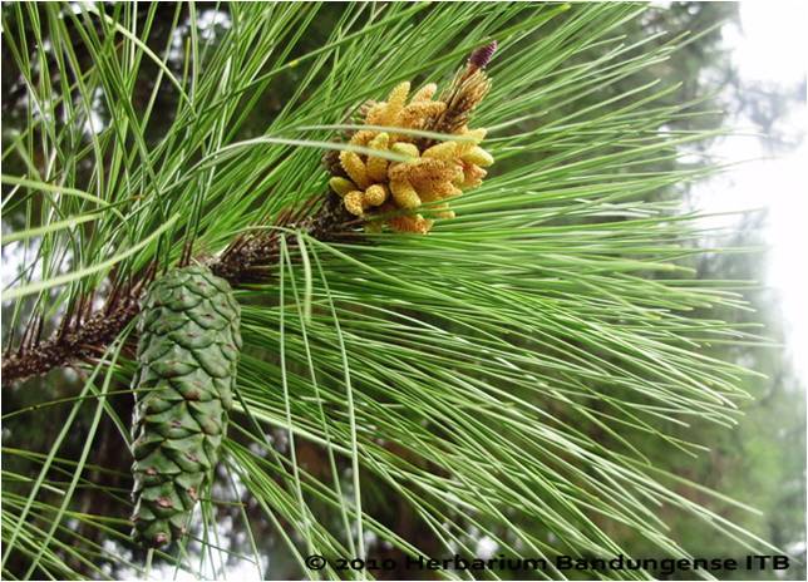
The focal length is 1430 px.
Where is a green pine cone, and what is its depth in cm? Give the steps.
Location: (180, 396)
Endpoints: (159, 544), (200, 266)
Size in pixels = sqrt((200 - 159)^2 + (544 - 266)^2) = 281 px
True size ≈ 8.3 cm
Distance from the camera = focal length * true size / size in pixels = 1430 * 8.3 / 281 = 42.2 cm
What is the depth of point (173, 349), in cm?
42.2
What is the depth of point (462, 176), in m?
0.44
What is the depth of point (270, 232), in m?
0.48
